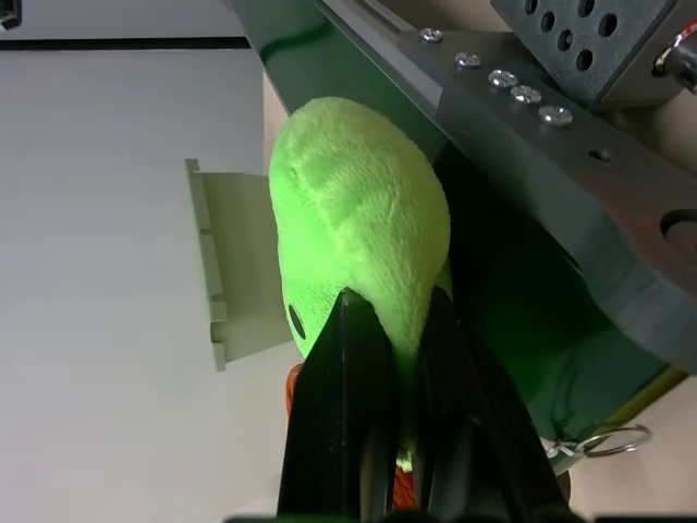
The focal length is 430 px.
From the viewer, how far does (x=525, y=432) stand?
0.062m

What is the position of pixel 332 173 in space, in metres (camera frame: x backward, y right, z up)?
(-0.083, -0.003, 0.017)

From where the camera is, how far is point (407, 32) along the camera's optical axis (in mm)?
145

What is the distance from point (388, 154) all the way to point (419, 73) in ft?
0.214

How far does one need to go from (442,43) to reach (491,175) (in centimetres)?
6.4

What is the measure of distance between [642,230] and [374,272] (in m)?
0.045

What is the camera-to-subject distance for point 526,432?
6.2 centimetres

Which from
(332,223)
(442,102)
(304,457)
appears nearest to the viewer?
(304,457)

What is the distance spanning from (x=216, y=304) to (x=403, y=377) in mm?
473

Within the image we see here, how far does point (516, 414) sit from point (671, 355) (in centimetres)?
2.6

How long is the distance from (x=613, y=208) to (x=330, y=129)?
0.055 meters

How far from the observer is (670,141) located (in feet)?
0.394

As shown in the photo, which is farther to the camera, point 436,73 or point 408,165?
point 436,73

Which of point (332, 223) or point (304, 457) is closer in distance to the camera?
point (304, 457)

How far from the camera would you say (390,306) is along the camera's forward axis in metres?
0.072

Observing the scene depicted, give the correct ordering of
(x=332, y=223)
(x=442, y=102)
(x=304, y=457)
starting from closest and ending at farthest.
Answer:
(x=304, y=457)
(x=332, y=223)
(x=442, y=102)

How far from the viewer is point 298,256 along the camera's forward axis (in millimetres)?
101

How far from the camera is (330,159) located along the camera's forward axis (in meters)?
0.085

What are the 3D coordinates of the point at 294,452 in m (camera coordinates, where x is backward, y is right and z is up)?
(-0.059, -0.007, -0.026)

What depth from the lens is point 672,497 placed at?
138 mm

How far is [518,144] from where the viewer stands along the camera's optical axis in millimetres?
88

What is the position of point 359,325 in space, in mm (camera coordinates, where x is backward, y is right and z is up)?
(-70, 2, -10)

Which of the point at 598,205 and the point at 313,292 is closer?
the point at 598,205
